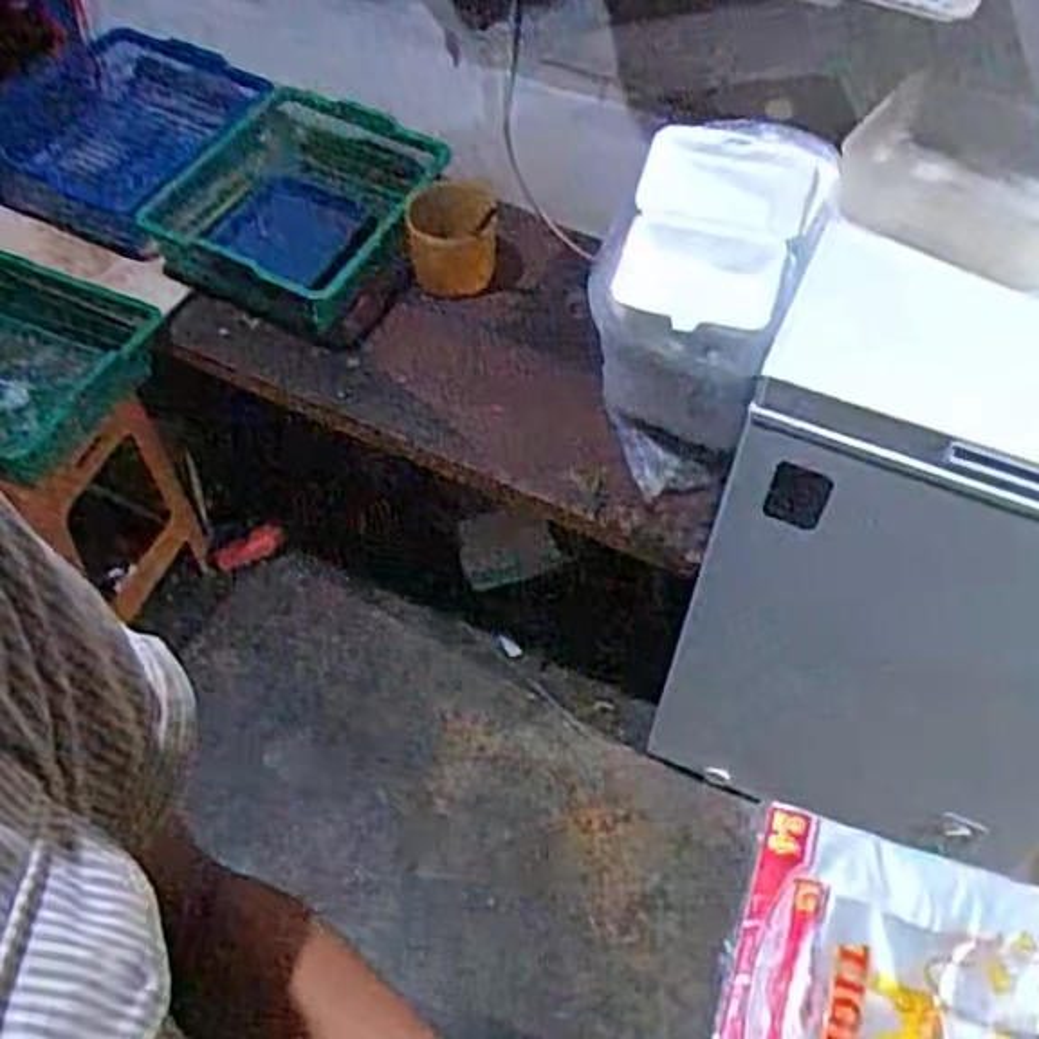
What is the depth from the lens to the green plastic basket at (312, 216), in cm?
161.6
